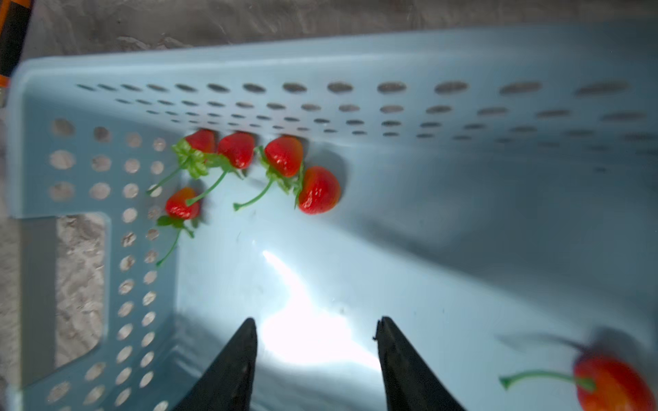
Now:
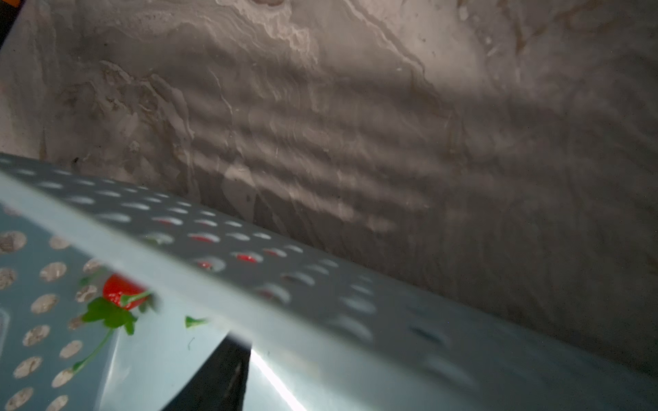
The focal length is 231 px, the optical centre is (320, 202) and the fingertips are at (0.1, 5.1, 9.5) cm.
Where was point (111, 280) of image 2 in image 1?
[170, 200]
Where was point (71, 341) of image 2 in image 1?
[150, 249]
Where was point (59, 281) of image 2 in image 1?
[135, 199]
